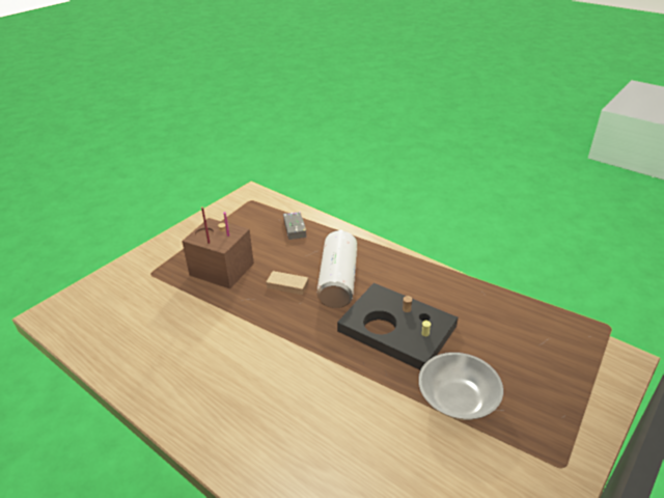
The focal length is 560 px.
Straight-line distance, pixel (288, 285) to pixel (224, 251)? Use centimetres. 11.1
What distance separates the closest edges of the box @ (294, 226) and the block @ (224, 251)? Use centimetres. 8.4
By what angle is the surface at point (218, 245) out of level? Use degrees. 1
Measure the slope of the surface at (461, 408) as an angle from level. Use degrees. 0
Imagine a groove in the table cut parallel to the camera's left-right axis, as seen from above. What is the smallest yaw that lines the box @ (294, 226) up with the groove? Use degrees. 78
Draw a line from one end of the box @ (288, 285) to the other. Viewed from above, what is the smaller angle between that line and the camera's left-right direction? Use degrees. 17
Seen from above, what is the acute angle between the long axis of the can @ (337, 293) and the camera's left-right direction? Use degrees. 85
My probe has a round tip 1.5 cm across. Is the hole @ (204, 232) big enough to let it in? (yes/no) Yes
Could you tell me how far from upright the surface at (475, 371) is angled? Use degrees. 38
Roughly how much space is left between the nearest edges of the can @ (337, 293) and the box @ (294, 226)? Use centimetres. 6.3
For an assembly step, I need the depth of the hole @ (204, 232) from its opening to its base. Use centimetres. 0.4
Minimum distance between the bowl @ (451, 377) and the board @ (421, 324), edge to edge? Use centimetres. 0.8
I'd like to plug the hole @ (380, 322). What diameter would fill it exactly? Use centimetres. 4.8
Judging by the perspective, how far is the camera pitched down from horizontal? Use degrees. 37
